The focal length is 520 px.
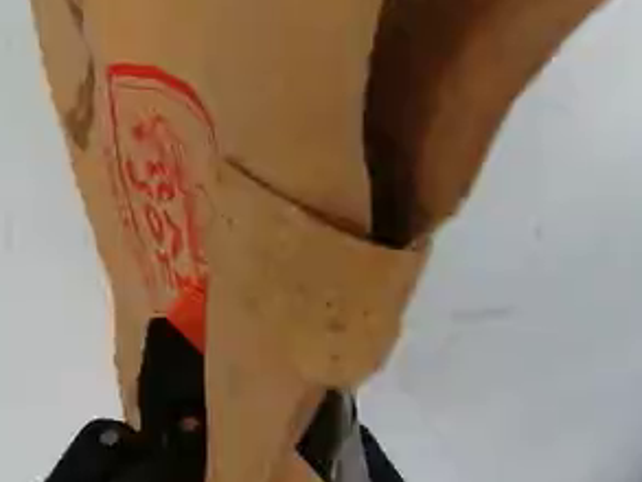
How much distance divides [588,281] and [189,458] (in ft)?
1.34

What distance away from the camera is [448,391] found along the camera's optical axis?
474 millimetres

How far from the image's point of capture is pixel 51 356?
1.409ft

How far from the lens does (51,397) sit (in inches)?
17.49

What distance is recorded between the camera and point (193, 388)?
132 millimetres

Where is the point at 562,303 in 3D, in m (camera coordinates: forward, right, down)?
(0.458, 0.185, 0.047)

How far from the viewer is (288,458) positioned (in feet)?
0.33

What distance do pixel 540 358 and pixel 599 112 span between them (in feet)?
0.65

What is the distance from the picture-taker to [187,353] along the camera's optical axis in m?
0.14

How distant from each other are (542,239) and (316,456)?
0.37 metres

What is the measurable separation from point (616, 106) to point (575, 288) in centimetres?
14.0

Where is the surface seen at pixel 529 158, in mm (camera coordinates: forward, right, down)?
(409, 146, -61)

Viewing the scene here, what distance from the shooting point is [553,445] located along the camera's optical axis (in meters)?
0.51

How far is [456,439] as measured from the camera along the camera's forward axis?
0.49 m

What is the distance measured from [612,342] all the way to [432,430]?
6.35 inches

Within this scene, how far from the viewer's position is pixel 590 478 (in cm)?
53.9

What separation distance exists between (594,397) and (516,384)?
0.07 m

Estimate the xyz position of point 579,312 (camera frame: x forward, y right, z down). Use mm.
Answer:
(463, 200, 55)
